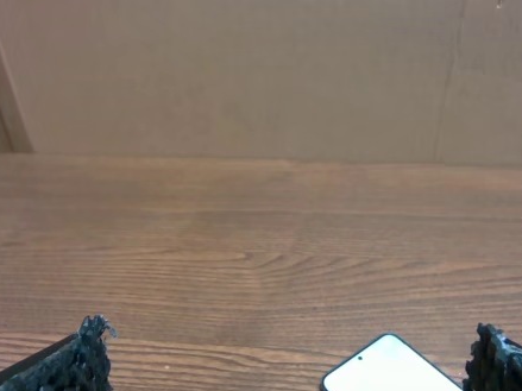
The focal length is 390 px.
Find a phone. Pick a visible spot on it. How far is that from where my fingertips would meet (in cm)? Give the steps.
Where the fingertips would meet: pixel (289, 350), depth ≈ 9.5 cm
Phone: pixel (385, 389), depth ≈ 26.1 cm
Ahead = object depth - fingertip depth = 26.1 - 9.5 = 16.6 cm
Right of the fingertips ≈ 6.4 cm
Down from the fingertips ≈ 8.6 cm
Straight-line distance = √(ahead² + right² + down²) = √(16.6² + 6.4² + 8.6²) = 19.8 cm
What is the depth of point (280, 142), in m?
0.614
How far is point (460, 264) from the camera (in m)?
0.390
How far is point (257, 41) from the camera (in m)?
0.545
